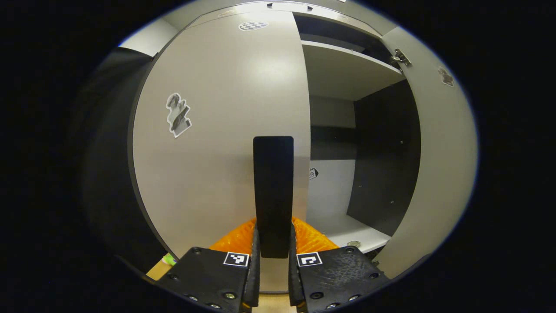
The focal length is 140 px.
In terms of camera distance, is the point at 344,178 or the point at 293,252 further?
the point at 344,178

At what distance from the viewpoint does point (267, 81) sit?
14.2 centimetres

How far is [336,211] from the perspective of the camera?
1.612ft

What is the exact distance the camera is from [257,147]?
3.95 inches

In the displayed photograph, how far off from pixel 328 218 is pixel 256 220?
0.421m

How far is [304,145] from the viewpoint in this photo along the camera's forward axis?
155 mm

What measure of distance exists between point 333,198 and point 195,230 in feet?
1.595

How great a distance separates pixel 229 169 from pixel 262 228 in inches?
3.22

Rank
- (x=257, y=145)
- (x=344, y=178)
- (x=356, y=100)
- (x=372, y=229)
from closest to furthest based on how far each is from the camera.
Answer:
1. (x=257, y=145)
2. (x=372, y=229)
3. (x=356, y=100)
4. (x=344, y=178)

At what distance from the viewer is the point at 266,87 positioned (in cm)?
14.3

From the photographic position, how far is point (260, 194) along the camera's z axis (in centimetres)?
10.4

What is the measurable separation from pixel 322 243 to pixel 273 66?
0.214 m

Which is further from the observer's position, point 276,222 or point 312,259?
point 276,222

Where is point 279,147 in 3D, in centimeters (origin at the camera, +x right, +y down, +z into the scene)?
(0.3, -0.9, 10.0)

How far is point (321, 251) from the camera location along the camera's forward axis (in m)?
0.063

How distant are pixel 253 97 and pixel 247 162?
0.084 meters

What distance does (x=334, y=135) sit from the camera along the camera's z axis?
463 mm

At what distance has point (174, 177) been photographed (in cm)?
14.6

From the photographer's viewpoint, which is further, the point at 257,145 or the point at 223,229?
the point at 223,229

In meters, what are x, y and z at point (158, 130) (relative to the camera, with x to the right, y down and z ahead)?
(-0.163, -0.044, 0.137)

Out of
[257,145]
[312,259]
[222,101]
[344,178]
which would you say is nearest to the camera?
[312,259]

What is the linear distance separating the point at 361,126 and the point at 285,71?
0.369m

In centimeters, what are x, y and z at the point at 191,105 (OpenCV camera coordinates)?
(-10.6, -7.5, 13.8)
